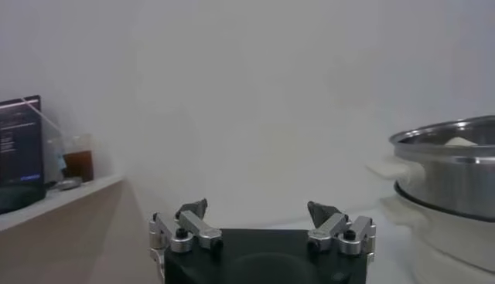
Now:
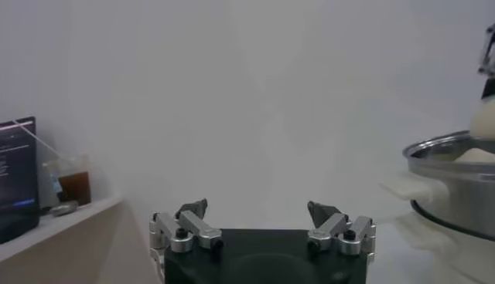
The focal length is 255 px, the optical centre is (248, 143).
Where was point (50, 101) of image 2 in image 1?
[55, 80]
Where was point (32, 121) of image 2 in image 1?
[38, 99]
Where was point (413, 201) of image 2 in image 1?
[396, 184]
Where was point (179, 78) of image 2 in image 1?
[181, 62]
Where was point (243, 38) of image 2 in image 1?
[245, 25]
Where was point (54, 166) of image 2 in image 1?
[59, 143]
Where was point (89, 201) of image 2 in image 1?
[92, 177]
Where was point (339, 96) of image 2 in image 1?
[337, 85]
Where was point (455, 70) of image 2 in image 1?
[451, 64]
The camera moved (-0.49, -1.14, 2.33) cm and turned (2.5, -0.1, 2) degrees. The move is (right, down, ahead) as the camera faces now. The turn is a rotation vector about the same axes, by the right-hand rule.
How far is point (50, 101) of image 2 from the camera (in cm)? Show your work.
Match in image 1: (55, 80)
Lens distortion: small
With the camera's turn undone = (55, 80) rotated by (-2.5, 0.1, -2) degrees = (56, 98)
Disparity in x = 56 - 50 = 6 px, too small to triangulate
Estimated depth ~ 68.9 cm
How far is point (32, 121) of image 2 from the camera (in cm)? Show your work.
Match in image 1: (38, 99)
Lens distortion: small
With the camera's turn undone = (38, 99) rotated by (-2.5, 0.1, -2) degrees = (39, 118)
Disparity in x = 39 - 32 = 7 px, too small to triangulate
Estimated depth ~ 66.0 cm
